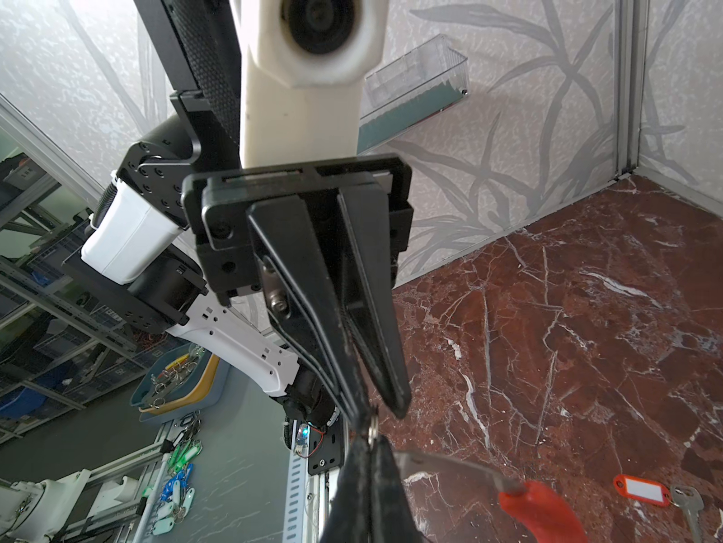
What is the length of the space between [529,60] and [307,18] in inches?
25.92

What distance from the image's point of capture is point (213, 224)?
0.117 meters

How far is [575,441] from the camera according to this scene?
1.300ft

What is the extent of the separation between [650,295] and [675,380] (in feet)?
0.434

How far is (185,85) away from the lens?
0.180 metres

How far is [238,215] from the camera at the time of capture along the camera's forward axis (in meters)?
0.118

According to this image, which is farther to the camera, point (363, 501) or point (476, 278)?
point (476, 278)

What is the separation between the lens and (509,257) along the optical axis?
64.8 centimetres

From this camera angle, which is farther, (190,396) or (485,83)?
(190,396)

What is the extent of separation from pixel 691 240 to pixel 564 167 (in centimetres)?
27.8

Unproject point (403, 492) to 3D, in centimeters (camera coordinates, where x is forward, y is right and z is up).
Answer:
(6.8, 0.9, -4.7)

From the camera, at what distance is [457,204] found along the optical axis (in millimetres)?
730

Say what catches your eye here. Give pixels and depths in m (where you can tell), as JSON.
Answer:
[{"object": "silvery key", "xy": [687, 505], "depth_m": 0.317}, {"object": "keyring", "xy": [645, 490]}]

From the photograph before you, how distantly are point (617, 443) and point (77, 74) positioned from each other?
96.6 centimetres

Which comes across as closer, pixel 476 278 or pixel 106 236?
pixel 106 236

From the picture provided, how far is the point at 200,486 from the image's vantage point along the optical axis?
650 mm

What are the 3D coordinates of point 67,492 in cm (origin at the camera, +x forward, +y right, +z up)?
(76.9, -73.6, -51.9)

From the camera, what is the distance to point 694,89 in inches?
19.33
